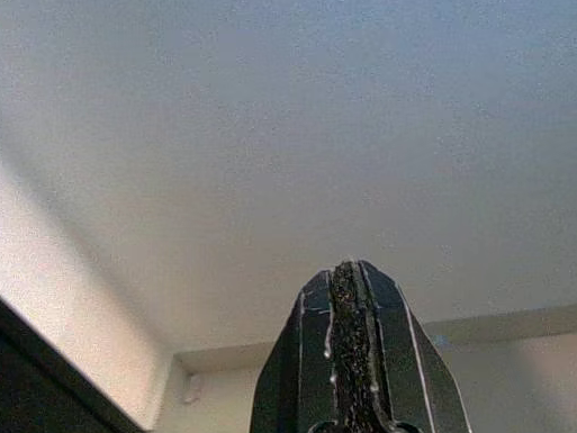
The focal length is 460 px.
<question>How far away from the viewer does point (420, 134) sit? Roughly is fine.</question>
<answer>606mm</answer>
<question>i need the depth for point (415, 84)
Roughly is fine.</question>
<answer>562mm</answer>
<question>am i right that point (395, 317) is further from camera than point (100, 247)</question>
<answer>nope</answer>
<question>Point (443, 140) vs point (327, 381), which is nearer the lens?</question>
<answer>point (327, 381)</answer>
<question>Work out how far point (327, 381) is from point (395, 317). Roughly is fine.</question>
<answer>17mm</answer>
<question>Tell me the distance from the viewpoint to point (155, 384). Roughly is fine.</question>
<answer>885mm</answer>
